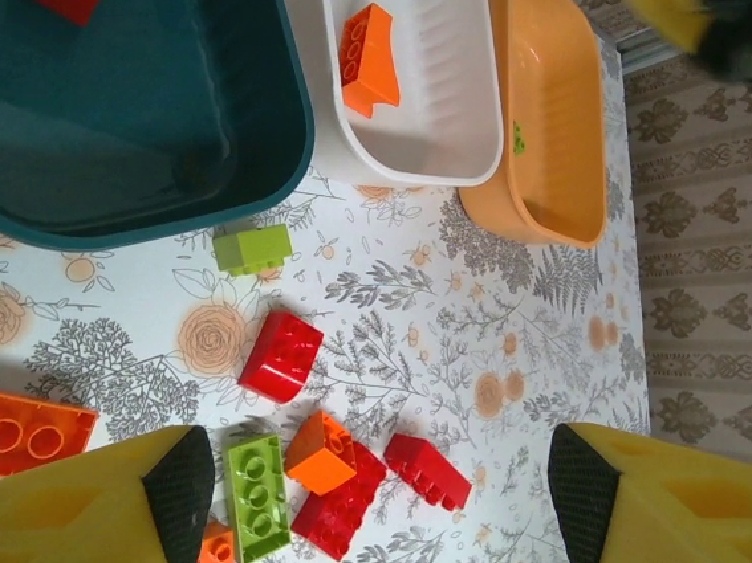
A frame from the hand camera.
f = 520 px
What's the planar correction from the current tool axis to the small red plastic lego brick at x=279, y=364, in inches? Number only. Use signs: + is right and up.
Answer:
-2.1, -4.4
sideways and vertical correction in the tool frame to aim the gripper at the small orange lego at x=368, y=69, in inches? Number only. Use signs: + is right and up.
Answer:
-0.2, 1.4
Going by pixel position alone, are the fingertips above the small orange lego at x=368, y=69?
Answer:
no
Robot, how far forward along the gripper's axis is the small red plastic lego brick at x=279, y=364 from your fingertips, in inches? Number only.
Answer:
6.7
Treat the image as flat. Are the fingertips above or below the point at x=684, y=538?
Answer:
above
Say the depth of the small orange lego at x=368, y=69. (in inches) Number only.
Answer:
13.7
